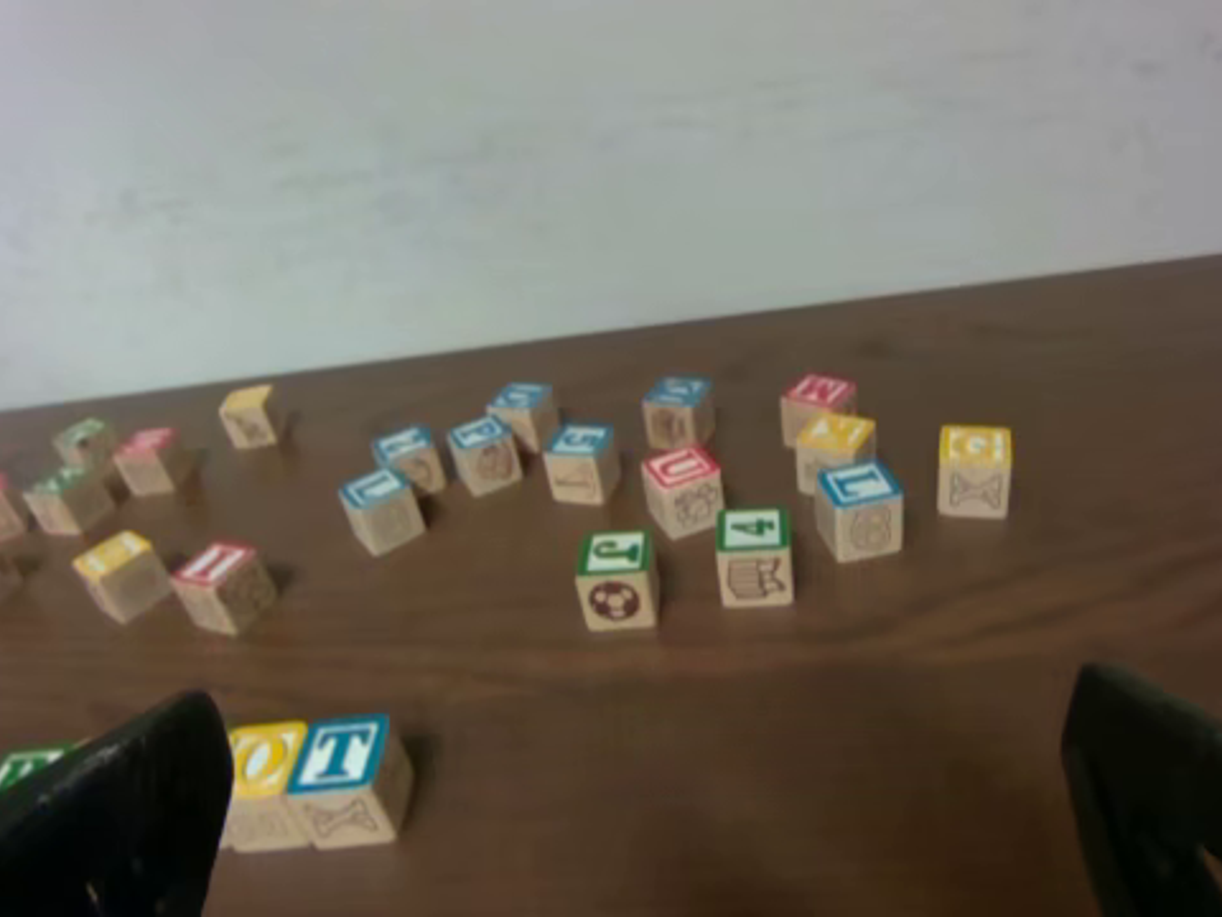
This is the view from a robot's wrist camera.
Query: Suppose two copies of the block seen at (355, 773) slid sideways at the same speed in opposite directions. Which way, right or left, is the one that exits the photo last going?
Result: right
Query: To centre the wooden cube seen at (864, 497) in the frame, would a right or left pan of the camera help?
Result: right
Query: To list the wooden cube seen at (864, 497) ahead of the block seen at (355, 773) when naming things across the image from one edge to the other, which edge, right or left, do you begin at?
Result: right
